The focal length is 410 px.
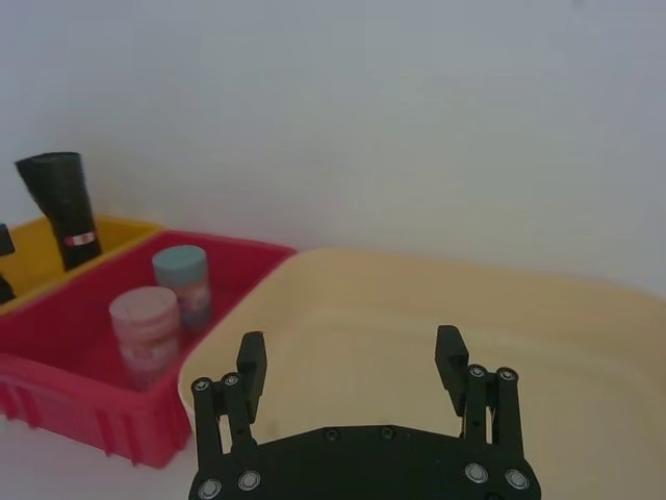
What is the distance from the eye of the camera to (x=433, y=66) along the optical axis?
0.341 m

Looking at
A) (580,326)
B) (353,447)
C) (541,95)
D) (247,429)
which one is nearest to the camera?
(353,447)

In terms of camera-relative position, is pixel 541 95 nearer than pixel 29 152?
Yes

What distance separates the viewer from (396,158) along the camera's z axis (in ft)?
1.271

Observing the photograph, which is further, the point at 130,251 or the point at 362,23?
the point at 130,251

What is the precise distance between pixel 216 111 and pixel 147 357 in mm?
259

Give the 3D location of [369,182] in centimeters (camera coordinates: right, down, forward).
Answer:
(3.5, -6.7, 40.8)

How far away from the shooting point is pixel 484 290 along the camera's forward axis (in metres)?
0.391

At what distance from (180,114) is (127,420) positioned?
325mm

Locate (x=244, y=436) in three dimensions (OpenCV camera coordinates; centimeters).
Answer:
(-2.8, 5.7, 12.4)

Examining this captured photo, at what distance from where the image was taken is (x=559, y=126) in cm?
32.4

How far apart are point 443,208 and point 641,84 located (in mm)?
174

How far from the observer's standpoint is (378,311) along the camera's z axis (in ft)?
1.420

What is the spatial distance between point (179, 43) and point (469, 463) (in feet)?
1.488

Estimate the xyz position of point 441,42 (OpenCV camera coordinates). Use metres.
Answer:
(0.087, -0.169, 0.330)

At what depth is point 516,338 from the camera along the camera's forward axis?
391 millimetres

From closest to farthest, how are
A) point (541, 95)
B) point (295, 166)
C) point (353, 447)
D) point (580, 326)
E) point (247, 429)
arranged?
point (353, 447)
point (247, 429)
point (541, 95)
point (580, 326)
point (295, 166)

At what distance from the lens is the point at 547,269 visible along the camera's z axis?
376 mm

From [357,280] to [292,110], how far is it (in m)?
0.184

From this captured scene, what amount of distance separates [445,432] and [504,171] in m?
0.222

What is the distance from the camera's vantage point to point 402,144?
380 mm

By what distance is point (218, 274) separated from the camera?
0.478 m
